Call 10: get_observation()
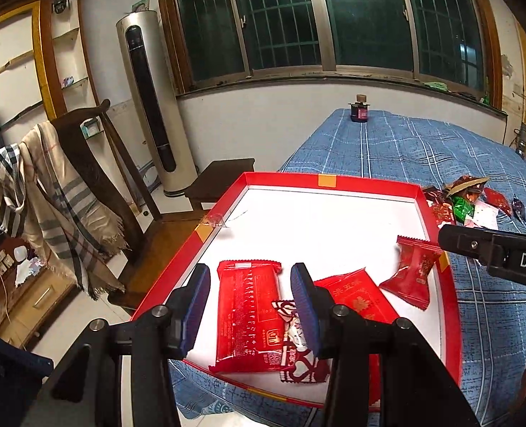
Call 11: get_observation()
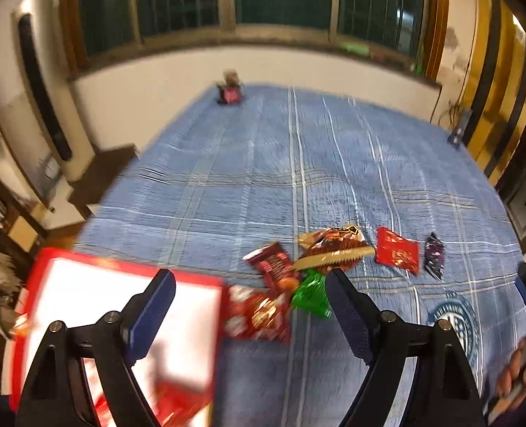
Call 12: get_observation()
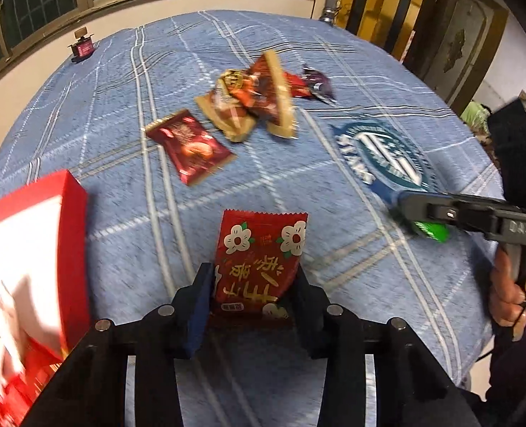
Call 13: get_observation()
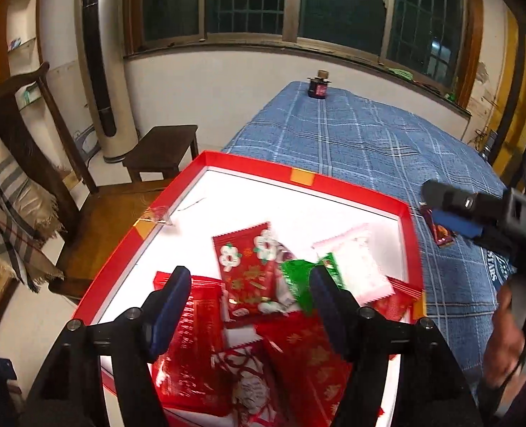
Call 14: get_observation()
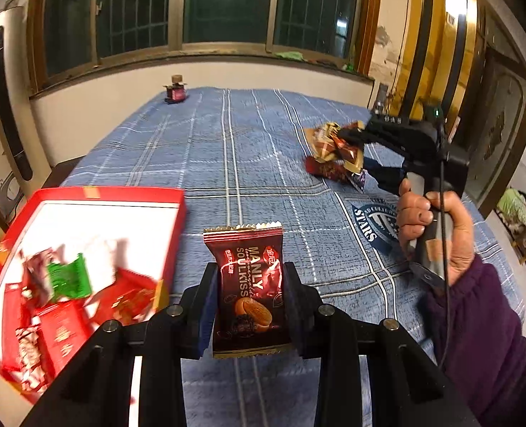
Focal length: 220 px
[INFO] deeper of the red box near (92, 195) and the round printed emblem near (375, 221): round printed emblem
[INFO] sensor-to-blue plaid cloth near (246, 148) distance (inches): 14.9
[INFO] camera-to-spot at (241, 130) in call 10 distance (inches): 68.4
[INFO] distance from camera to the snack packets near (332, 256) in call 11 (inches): 7.7
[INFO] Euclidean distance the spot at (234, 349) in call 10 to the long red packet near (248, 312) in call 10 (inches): 1.2
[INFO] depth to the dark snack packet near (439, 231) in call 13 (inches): 9.5
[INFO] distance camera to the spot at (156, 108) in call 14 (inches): 20.8
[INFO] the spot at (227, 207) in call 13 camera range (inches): 9.2
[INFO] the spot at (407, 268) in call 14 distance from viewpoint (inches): 9.3
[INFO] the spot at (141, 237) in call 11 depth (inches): 9.7
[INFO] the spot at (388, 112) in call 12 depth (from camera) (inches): 9.8
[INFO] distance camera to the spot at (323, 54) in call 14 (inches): 48.4
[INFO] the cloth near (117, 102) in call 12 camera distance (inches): 7.8
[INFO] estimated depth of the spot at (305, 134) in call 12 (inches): 7.7
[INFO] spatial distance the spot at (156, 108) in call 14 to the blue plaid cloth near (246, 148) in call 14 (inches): 14.4
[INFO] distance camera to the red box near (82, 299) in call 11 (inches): 6.9
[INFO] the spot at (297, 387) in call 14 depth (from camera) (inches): 5.3
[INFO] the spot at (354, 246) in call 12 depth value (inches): 5.8
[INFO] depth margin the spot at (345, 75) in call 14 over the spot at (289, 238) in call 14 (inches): 38.6
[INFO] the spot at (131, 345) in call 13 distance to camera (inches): 2.1
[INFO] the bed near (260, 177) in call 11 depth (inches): 12.6
